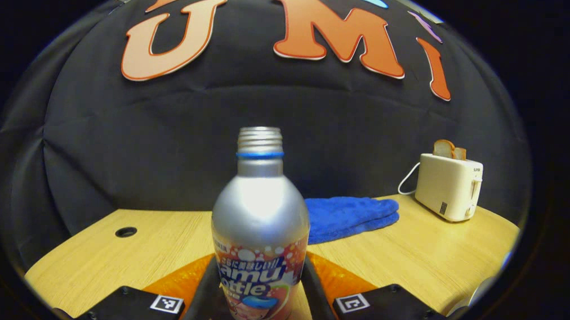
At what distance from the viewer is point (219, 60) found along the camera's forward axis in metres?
0.301

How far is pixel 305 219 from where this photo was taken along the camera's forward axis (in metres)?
0.098

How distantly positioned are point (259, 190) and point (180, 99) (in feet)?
1.108

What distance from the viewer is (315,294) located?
0.077m

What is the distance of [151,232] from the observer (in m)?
0.239

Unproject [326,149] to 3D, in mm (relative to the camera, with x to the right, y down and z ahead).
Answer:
(94, -27, 393)

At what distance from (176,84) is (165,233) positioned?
0.342 m

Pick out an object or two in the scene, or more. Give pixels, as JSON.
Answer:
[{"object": "silver aluminium water bottle", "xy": [259, 232]}]

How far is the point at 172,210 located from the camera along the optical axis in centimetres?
35.8

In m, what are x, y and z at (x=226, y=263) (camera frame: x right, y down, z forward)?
(-0.032, 0.067, 0.083)

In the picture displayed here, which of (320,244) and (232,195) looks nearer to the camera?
(232,195)

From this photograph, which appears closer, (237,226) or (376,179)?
(237,226)

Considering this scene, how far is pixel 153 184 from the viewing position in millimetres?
337

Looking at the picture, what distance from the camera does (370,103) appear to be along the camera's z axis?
0.385 meters

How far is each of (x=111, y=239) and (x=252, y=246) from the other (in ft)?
1.076

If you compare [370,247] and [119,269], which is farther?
[370,247]

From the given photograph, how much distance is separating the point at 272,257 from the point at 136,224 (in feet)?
1.185

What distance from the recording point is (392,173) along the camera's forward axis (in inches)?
18.12
